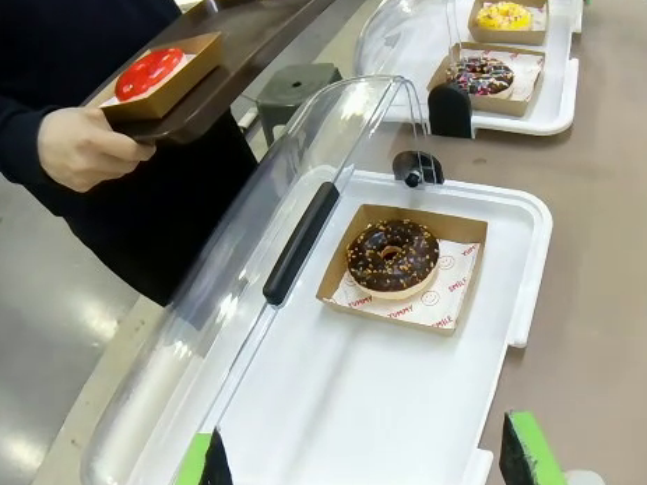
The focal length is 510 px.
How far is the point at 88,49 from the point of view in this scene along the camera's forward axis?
52.8 centimetres

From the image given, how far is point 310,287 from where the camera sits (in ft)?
1.747

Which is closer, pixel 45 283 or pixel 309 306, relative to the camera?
pixel 309 306

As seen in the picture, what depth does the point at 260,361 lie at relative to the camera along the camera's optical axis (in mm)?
493

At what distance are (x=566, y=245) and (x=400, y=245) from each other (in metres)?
0.177

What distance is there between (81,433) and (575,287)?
1.679 metres

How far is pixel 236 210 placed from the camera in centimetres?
39.7

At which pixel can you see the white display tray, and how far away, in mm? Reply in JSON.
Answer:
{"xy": [366, 400], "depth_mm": 435}

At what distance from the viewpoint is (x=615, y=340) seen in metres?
0.408

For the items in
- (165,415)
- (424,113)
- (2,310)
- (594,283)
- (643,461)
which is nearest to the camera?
(165,415)

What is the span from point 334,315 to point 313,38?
8.967 feet

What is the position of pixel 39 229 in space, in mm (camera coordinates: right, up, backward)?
(-1514, 89, -2412)

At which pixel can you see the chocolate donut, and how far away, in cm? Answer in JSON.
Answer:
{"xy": [393, 256], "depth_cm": 49.3}

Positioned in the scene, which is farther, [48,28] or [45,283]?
[45,283]

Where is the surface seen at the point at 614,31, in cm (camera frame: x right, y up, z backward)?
(48.6, 37.0, -71.1)

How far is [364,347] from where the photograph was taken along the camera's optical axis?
18.55 inches

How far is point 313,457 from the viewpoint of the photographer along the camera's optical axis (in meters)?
0.412

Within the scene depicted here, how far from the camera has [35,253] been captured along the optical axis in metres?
2.298

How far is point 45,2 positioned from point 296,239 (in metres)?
0.431
